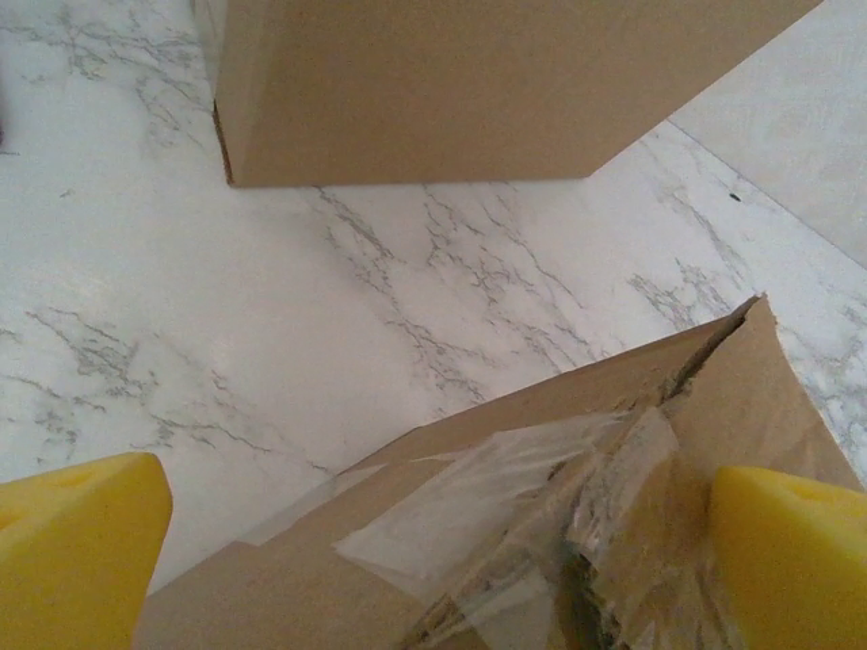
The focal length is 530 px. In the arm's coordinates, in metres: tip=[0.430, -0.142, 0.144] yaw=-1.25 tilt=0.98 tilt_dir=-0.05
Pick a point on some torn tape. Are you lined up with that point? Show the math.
Torn tape: pixel (501, 508)
Going straight down, the gripper lands at: (276, 507)
Error right in the picture ≈ 0.004 m
Error up in the picture ≈ -0.003 m
Picture right, in the arm's axes = (cos(yaw), sin(yaw)) = (cos(-1.25), sin(-1.25)) = (0.315, -0.949)
Picture up, in the arm's axes = (-sin(yaw), cos(yaw)) = (0.949, 0.315)
Move = error right × picture right + error up × picture up = 0.004 × (0.315, -0.949) + (-0.003) × (0.949, 0.315) = (-0.002, -0.005) m
Goal = tip + move = (0.430, -0.142) + (-0.002, -0.005) = (0.428, -0.147) m
Distance to move = √((-0.002)² + (-0.005)²) = 0.005 m
Lined up (within 0.02 m)? 0.005 < 0.02, so yes
